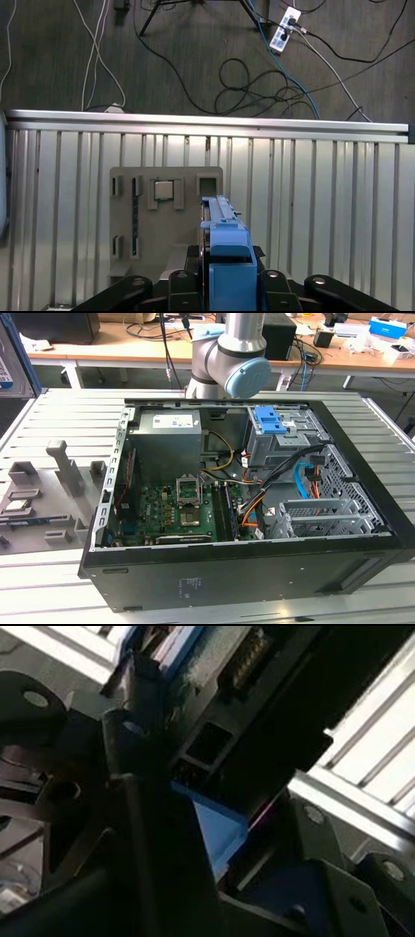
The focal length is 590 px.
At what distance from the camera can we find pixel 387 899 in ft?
0.392

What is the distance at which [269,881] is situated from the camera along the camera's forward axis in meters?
0.119

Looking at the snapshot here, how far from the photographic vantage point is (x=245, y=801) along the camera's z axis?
0.127 metres

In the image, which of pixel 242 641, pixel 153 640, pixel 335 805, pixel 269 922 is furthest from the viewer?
pixel 335 805

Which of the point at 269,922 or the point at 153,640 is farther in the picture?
the point at 153,640

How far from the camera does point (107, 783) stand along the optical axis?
10.0cm

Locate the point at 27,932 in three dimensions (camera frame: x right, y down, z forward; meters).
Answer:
(-0.022, 0.018, 0.070)

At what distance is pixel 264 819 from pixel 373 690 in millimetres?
415

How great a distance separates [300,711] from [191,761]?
0.024m

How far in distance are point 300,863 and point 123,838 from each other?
39 millimetres

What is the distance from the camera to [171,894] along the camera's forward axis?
0.254 feet

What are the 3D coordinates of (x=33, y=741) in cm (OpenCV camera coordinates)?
(-3.0, -0.7, 10.1)

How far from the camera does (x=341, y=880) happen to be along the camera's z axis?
0.104m

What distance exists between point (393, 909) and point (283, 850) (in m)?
0.023

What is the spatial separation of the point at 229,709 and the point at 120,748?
0.077 feet

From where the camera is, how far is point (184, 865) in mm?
85

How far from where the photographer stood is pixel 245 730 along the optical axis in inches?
4.66

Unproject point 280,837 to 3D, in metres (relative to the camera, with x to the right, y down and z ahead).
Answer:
(0.015, 0.012, 0.126)

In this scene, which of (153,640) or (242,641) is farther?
(153,640)

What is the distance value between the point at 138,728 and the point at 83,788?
0.055ft

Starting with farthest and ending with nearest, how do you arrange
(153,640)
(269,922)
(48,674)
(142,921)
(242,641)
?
1. (48,674)
2. (153,640)
3. (242,641)
4. (269,922)
5. (142,921)

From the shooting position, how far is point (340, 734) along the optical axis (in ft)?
1.771

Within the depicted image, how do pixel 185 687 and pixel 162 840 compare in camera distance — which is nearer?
pixel 162 840
